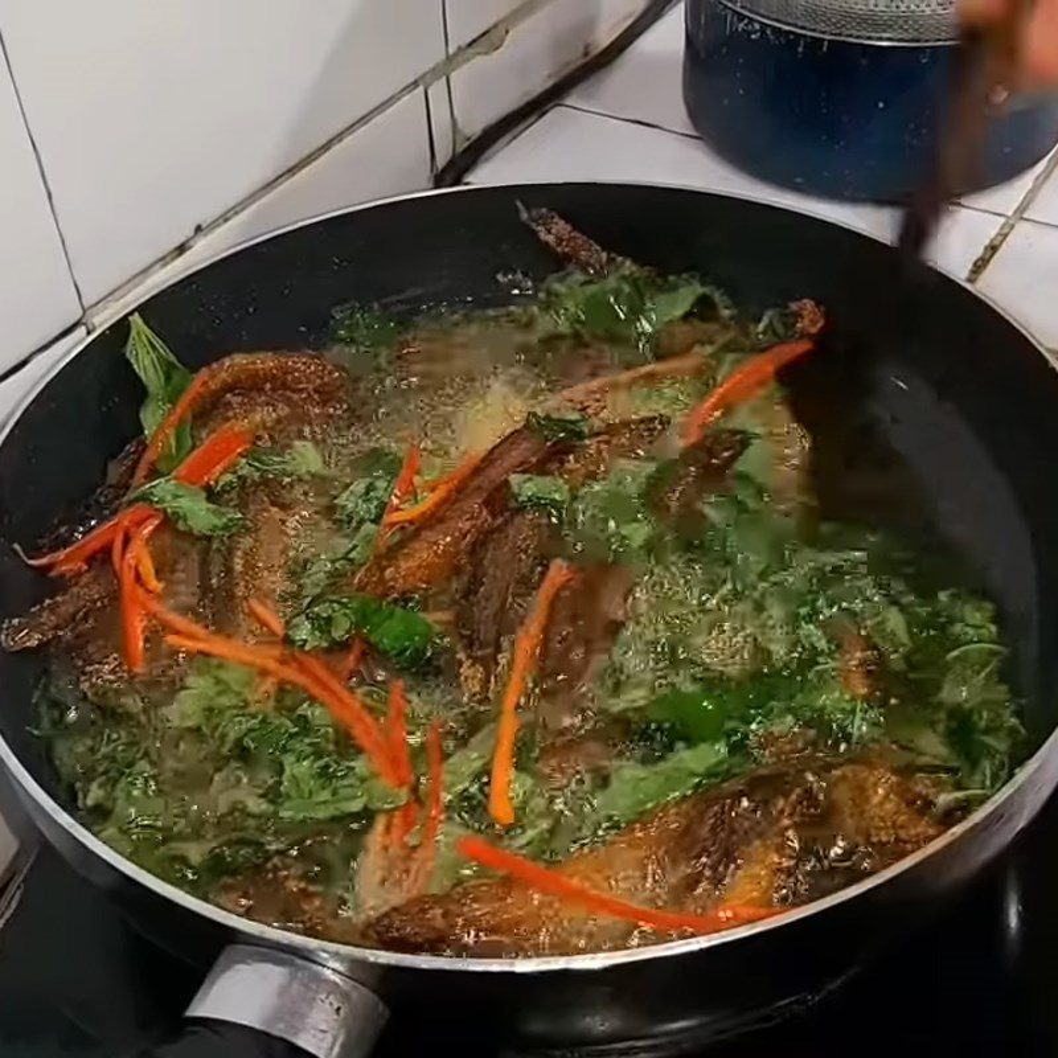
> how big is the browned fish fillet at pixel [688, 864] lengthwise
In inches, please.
It comes to about 5.7 inches.
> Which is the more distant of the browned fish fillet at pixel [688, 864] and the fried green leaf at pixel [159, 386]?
The fried green leaf is further away.
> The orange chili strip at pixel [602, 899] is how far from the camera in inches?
Somewhere near 23.2 inches.
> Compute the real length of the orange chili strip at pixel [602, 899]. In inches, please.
Roughly 3.3 inches at its longest.
